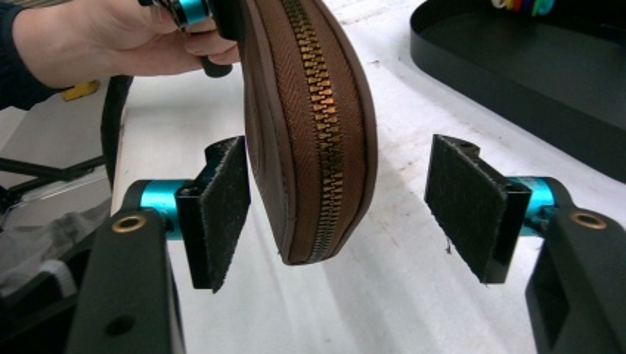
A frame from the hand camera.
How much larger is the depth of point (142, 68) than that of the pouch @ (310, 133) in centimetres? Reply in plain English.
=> The depth gap between the pouch @ (310, 133) and the farther point (142, 68) is 17.9 centimeters.
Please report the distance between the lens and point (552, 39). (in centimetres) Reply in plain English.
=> The range from the camera to point (552, 39) is 28.2 centimeters.
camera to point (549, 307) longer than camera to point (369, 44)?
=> no
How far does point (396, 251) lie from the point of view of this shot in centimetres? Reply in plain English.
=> The camera is separated from point (396, 251) by 17.2 centimeters.
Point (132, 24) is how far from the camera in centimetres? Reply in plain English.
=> The camera sees point (132, 24) at a depth of 21.4 centimeters.
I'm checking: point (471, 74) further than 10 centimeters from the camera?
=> yes
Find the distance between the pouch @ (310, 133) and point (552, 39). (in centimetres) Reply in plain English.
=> The distance separating the pouch @ (310, 133) and point (552, 39) is roughly 31.3 centimeters.
